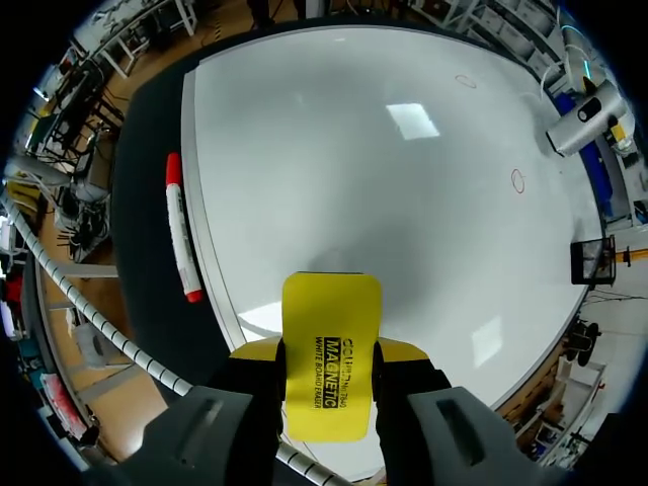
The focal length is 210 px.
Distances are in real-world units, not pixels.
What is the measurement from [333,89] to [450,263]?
20.2 centimetres

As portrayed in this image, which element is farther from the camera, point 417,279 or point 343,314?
point 417,279

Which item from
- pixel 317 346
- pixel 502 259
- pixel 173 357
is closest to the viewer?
pixel 317 346

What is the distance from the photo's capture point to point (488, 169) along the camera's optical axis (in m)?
0.177

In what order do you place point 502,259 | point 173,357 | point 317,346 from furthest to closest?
point 502,259 → point 173,357 → point 317,346

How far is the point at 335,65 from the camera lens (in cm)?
18.0

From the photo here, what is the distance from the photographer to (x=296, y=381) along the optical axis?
8.7 cm

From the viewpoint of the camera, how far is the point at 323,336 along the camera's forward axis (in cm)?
9.1

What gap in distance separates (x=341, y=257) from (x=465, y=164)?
161 millimetres

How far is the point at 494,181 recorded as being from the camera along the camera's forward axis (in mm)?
176

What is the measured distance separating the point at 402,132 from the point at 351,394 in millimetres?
210

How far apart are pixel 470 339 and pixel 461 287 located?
5.6 centimetres

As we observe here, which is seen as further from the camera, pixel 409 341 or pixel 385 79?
pixel 385 79

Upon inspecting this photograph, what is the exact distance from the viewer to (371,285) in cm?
9.4

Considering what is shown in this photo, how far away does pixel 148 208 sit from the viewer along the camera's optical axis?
15.4 cm

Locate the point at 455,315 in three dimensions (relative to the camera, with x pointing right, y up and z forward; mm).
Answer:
(112, -60, 159)

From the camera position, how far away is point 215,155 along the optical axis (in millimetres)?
161

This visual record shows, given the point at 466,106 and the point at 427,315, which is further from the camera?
the point at 466,106

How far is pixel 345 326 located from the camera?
0.092 m

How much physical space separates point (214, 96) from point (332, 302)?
0.804ft

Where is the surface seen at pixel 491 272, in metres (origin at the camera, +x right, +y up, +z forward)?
(0.160, -0.025, 0.165)

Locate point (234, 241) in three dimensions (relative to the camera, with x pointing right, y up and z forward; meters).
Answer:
(-0.074, 0.005, 0.155)

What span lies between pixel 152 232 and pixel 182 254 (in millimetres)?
52
